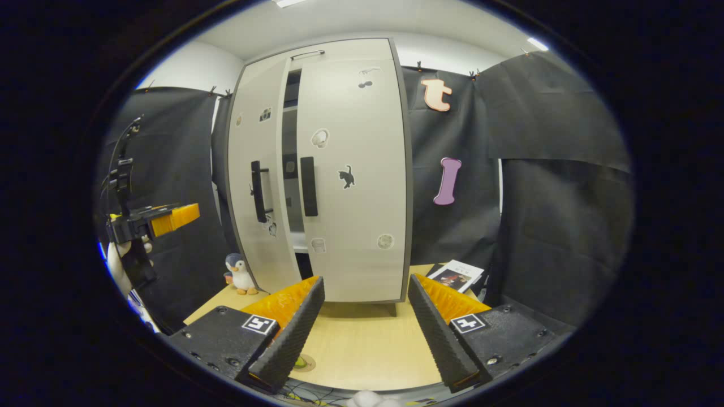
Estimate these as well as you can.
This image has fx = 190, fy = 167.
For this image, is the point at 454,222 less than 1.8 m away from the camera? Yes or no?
yes
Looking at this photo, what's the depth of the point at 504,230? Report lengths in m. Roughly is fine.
0.77
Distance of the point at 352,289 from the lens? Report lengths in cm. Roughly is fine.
46
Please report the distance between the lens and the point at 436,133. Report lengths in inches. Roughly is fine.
33
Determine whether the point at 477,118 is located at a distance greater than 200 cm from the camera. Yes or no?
no
